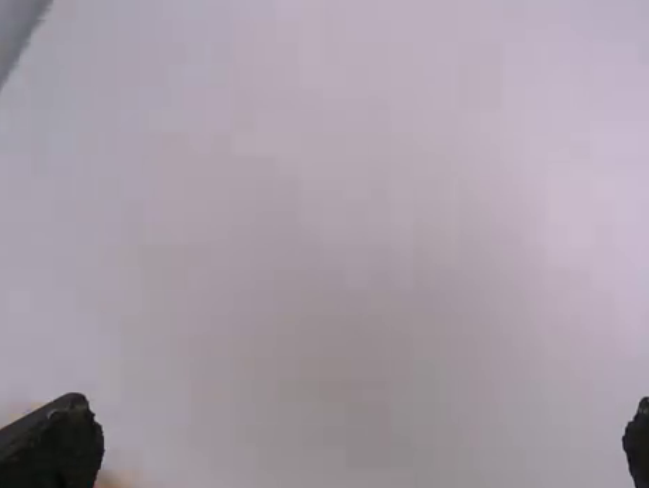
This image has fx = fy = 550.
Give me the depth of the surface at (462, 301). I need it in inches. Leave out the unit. 10.8
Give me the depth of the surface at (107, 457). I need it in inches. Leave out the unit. 13.1
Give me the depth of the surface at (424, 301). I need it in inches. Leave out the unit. 11.0
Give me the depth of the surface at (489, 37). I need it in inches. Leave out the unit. 10.6
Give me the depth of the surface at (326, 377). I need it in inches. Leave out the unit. 11.6
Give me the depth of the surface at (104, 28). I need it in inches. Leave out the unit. 13.0
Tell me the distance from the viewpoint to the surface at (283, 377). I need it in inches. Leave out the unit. 11.9
